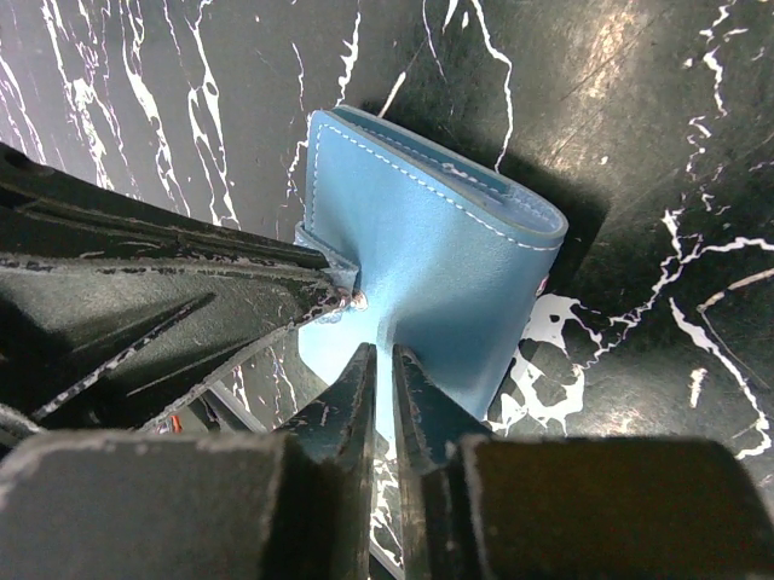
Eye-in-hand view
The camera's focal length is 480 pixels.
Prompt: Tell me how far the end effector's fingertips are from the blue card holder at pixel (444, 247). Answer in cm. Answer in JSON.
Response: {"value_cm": 4.8}

